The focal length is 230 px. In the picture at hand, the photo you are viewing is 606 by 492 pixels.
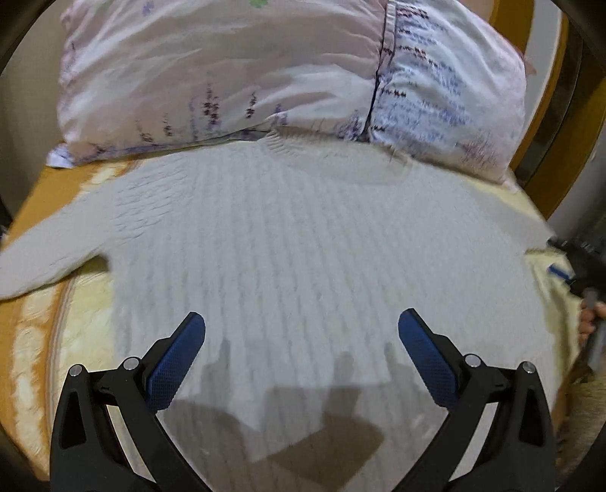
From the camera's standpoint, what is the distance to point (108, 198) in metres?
0.193

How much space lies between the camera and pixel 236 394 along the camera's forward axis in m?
0.112

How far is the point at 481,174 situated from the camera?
1.154 feet

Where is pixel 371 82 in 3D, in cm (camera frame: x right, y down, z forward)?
(10.4, -24.6, 27.5)

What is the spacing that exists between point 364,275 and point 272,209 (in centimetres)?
10.1

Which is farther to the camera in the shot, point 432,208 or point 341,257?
point 432,208

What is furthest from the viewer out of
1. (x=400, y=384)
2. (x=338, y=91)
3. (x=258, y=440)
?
(x=338, y=91)

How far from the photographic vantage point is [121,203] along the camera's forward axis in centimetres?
19.2

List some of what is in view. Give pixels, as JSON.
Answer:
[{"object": "pale grey cable-knit sweater", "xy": [303, 245]}]

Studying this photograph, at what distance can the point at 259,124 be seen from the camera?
10.67 inches

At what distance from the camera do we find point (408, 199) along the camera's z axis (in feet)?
0.836

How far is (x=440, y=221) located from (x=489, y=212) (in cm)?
14.0

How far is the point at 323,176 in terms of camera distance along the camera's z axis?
0.838 ft

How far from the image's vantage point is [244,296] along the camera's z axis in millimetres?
153

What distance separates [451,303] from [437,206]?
14.1 centimetres

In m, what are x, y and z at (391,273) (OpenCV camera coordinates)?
(0.075, 0.023, 0.183)

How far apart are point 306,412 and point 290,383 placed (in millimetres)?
21
